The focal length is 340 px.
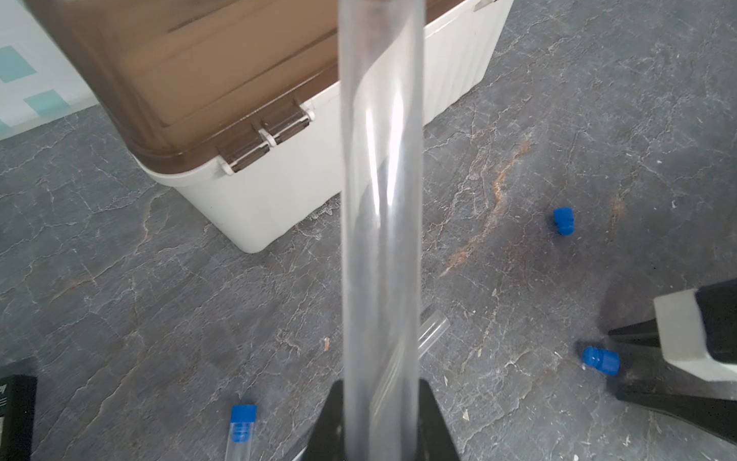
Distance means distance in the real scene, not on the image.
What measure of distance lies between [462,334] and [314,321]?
117 millimetres

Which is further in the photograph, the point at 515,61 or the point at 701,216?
the point at 515,61

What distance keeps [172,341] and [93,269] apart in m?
0.097

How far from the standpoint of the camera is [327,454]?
7.3 centimetres

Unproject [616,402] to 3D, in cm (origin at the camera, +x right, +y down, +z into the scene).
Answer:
(18.1, 11.6, 25.1)

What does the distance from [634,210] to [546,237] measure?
0.095m

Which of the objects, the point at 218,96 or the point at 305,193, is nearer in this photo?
the point at 218,96

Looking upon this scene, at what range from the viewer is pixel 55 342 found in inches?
10.69

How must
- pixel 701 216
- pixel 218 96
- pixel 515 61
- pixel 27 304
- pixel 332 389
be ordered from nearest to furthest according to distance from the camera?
pixel 332 389
pixel 218 96
pixel 27 304
pixel 701 216
pixel 515 61

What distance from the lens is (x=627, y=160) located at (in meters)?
0.339

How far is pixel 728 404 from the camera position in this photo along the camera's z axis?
0.648 ft

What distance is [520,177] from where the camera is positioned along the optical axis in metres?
0.330

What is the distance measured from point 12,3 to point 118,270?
0.256 metres

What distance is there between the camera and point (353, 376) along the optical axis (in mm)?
66

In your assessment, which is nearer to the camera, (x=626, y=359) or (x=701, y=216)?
(x=626, y=359)

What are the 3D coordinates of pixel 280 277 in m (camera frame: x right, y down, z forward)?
(-0.073, 0.035, 0.291)

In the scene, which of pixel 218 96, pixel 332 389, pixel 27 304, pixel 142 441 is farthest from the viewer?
pixel 27 304

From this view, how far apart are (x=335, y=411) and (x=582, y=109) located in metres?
0.412

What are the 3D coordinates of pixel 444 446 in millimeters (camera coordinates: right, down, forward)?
(16, 42, 74)

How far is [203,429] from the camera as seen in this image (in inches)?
9.75

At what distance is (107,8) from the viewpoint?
11.5cm

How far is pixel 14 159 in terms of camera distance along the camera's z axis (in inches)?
13.50

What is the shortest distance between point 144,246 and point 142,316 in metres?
0.058
